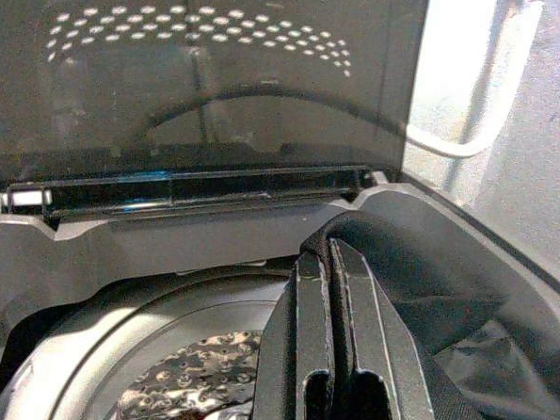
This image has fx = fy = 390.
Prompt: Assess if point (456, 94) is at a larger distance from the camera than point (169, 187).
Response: yes

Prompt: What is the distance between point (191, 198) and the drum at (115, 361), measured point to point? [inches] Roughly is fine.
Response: ~7 inches

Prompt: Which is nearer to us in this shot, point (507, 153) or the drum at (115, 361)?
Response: The drum at (115, 361).

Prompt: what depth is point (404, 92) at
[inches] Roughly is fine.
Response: Maybe 16 inches.

